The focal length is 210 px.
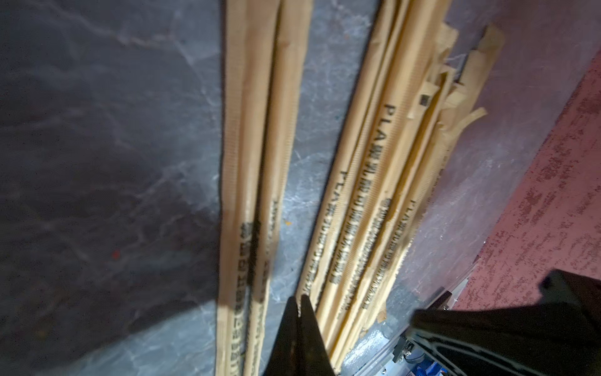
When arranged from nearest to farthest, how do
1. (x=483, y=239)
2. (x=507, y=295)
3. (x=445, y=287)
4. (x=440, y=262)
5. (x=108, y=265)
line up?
(x=108, y=265) < (x=440, y=262) < (x=445, y=287) < (x=483, y=239) < (x=507, y=295)

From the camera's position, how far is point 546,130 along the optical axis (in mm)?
407

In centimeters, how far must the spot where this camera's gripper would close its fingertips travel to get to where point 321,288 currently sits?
3.2

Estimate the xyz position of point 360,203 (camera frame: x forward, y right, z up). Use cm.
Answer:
(10.2, 3.0, -0.8)

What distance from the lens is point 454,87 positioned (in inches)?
4.94

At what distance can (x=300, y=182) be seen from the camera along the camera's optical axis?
90 millimetres

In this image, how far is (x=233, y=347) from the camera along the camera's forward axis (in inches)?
3.96

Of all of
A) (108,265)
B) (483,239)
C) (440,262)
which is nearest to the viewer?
(108,265)

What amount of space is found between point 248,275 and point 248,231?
1.00 inches

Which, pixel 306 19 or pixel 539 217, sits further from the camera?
pixel 539 217

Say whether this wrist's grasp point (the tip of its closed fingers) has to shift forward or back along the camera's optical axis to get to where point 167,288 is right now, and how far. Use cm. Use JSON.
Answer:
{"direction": "back", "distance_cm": 2.1}

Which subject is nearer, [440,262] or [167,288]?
[167,288]

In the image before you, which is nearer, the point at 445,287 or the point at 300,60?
the point at 300,60

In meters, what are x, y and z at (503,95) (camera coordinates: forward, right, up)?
(0.194, 0.189, 0.078)

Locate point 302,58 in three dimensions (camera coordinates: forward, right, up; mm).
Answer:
(68, 2, 39)

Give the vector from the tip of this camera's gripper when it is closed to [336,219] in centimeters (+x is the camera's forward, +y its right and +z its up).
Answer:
(1.1, 1.9, 3.5)

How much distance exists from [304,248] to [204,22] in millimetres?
93

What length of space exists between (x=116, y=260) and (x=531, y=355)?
0.179 metres

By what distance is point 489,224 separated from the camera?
1.516ft

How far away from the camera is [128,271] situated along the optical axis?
0.064 meters

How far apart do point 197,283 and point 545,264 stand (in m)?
0.773

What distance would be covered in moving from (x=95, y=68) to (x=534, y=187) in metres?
0.771

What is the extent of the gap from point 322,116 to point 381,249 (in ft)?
0.317

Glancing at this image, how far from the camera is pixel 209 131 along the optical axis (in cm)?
6.2

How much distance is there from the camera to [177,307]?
79 millimetres

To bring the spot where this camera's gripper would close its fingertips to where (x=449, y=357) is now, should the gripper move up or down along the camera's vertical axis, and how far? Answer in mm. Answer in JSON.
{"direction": "down", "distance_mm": 44}

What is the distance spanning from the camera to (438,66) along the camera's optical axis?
0.103m
